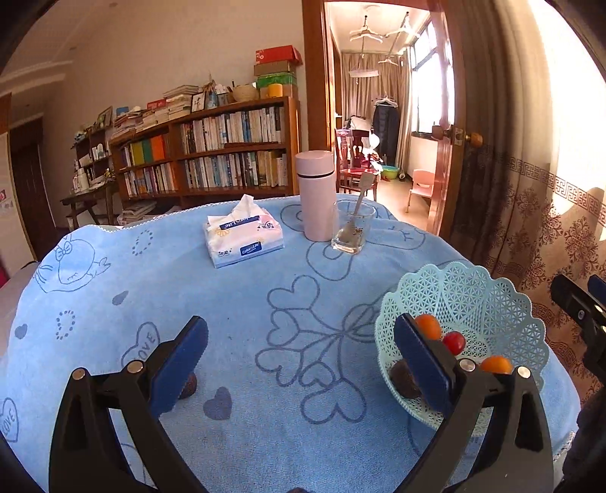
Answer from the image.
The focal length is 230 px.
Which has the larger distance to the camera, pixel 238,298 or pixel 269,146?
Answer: Pixel 269,146 is further away.
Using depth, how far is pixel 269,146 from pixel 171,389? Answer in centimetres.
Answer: I'd say 129 centimetres.
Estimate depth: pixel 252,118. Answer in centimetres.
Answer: That's 117 centimetres.
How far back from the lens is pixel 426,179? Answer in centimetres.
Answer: About 254 centimetres from the camera.
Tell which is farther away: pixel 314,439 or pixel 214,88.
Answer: Pixel 214,88 is further away.
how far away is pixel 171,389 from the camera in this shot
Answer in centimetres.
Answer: The camera is 6 centimetres from pixel 171,389.
